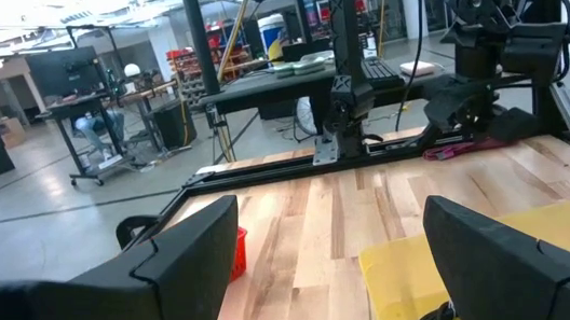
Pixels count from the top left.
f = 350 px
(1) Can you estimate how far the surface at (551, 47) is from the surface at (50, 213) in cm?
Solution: 391 centimetres.
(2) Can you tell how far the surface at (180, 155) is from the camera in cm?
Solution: 410 centimetres.
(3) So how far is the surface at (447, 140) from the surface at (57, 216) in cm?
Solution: 352 centimetres.
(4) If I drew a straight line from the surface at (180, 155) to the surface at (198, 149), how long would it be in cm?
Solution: 21 centimetres.
